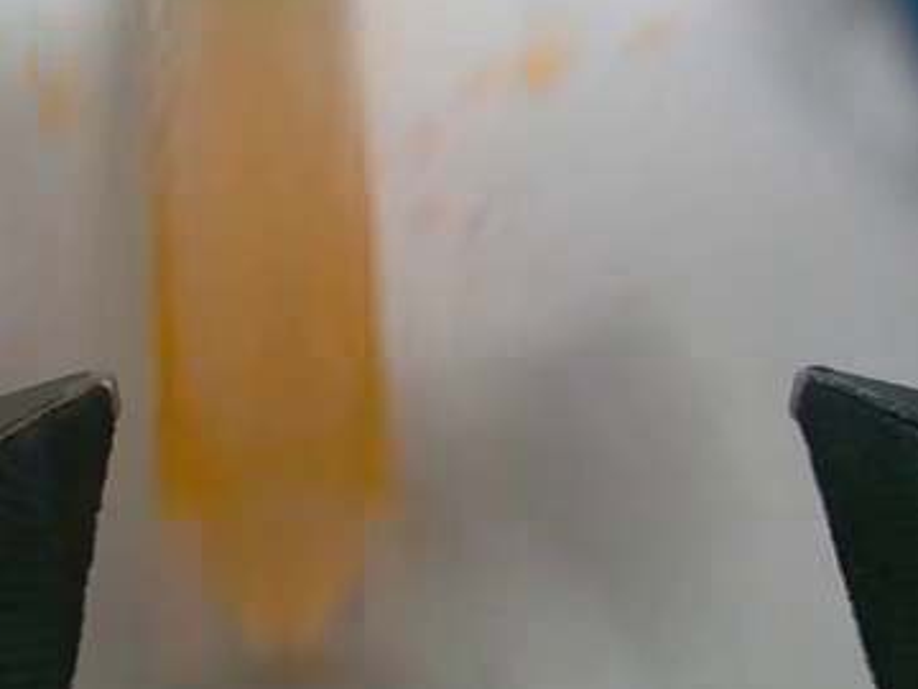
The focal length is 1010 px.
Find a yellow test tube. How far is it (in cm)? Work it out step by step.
Position in the image: (263, 292)
Opposite edges: (148, 204), (370, 195)
Apparent size = sqrt((370 - 148)^2 + (204 - 195)^2) = 222 px
True size ≈ 3.1 cm
Depth = focal length * true size / apparent size = 1010 * 3.1 / 222 = 14.1 cm
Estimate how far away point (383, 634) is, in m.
0.120
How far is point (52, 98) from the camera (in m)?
0.151
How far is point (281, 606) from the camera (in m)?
0.121
